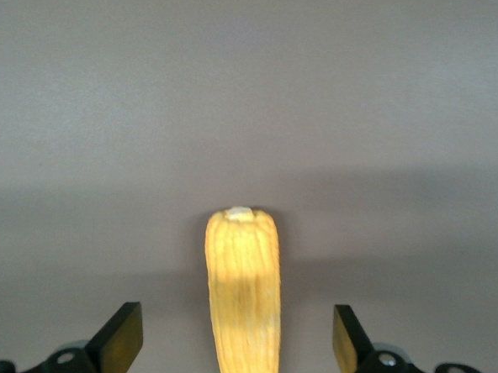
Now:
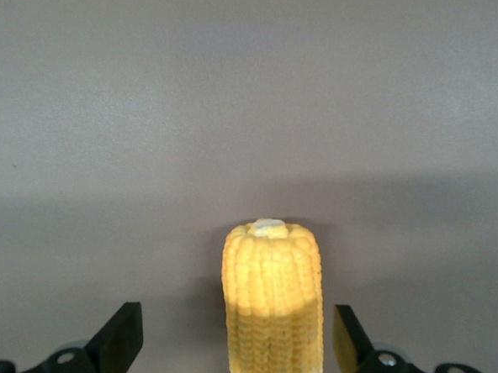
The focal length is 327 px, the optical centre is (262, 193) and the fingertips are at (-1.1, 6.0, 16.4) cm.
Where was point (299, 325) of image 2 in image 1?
[262, 288]
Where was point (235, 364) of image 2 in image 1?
[216, 323]
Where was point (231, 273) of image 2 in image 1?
[212, 247]
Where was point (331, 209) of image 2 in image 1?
[289, 199]
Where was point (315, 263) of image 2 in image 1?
[273, 240]
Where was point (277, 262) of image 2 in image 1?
[244, 238]
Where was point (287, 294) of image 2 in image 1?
[251, 261]
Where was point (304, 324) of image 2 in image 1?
[265, 287]
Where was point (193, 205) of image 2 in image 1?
[182, 195]
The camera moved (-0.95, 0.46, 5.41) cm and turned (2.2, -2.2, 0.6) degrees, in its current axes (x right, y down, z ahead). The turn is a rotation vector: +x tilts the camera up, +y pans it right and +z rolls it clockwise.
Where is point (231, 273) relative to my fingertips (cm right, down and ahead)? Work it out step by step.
Match in image 1: (212, 247)
Lens distortion: small
Corrected for the turn = (212, 247) rotated by (-2.2, 2.2, -0.6) degrees = (225, 260)
Shift in y = 260 - 273 = -13 px
Pixels from centre = 260 - 193 = 67 px
Depth = (focal length * move down - pixels from centre * move ahead) / shift = (327 * 0.46 - 67 * 5.41) / (-13) = (150.42 - 362.47) / (-13) = -212.05 / (-13) = 16.3 cm
Right of the camera = (x - centre x) * depth / focal length = (231 - 262) * 16.3 / 327 = -1.5 cm
Down from the camera = (y - centre y) * depth / focal length = (273 - 193) * 16.3 / 327 = 4.0 cm
Offset = (right, down, depth) - fingertips = (-1.5, 4.0, 16.3) - (-1.1, 6.0, 16.4) = (-0.4, -2.0, -0.1) cm
Would the fingertips close on that exact spot? no
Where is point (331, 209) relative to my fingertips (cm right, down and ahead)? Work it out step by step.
Match in image 1: (289, 199)
Lens distortion: small
Corrected for the turn = (289, 199) rotated by (-2.2, 2.2, -0.6) degrees = (302, 211)
Shift in x = 302 - 331 = -29 px
Pixels from centre = 302 - 262 = 40 px
Depth = (focal length * move right - pixels from centre * move ahead) / shift = (327 * (-0.95) - 40 * 5.41) / (-29) = (-310.65 - 216.4) / (-29) = -527.05 / (-29) = 18.2 cm
Right of the camera = (x - centre x) * depth / focal length = (331 - 262) * 18.2 / 327 = 3.8 cm
Down from the camera = (y - centre y) * depth / focal length = (209 - 193) * 18.2 / 327 = 0.9 cm
Offset = (right, down, depth) - fingertips = (3.8, 0.9, 18.2) - (-1.1, 6.0, 16.4) = (4.9, -5.1, 1.8) cm
Would the fingertips close on that exact spot? no
